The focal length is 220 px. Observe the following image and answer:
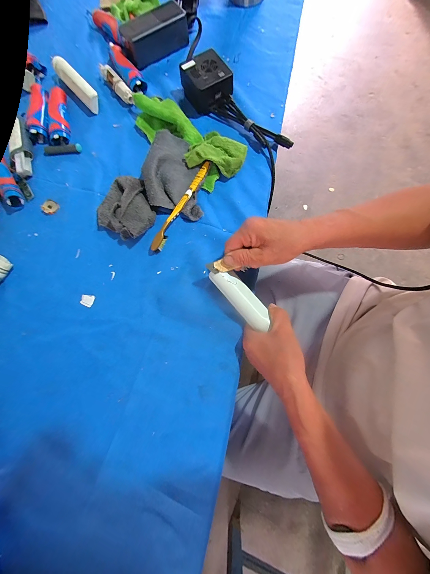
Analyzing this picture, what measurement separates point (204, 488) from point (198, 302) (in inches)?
10.01

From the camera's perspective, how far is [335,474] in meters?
0.242

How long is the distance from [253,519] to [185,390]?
895 mm

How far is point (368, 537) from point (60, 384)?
1.369ft

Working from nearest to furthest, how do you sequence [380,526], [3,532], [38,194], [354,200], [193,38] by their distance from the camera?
[380,526], [3,532], [38,194], [193,38], [354,200]

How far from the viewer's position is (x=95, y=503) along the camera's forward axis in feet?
0.975

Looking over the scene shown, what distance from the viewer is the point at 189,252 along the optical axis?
37.3cm

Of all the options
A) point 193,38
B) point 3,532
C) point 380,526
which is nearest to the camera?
point 380,526

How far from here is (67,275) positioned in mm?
373

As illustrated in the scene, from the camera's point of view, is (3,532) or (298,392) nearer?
(298,392)

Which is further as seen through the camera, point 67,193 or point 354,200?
point 354,200

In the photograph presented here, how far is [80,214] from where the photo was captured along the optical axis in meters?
0.396

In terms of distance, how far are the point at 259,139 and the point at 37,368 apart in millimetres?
535

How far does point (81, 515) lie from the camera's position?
11.56 inches

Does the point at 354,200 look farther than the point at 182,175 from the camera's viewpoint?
Yes

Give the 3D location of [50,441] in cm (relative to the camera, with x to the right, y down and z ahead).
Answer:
(-23.7, 22.3, 32.0)

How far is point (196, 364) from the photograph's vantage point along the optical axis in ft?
1.112

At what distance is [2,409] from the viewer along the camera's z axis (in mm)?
335

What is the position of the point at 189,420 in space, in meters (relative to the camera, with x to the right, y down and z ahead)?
(-0.037, 0.193, 0.320)

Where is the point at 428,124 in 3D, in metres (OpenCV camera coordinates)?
(1.045, -0.796, 1.086)

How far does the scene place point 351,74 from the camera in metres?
1.161

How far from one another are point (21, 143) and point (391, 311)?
705 millimetres

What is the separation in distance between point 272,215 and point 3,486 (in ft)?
3.707
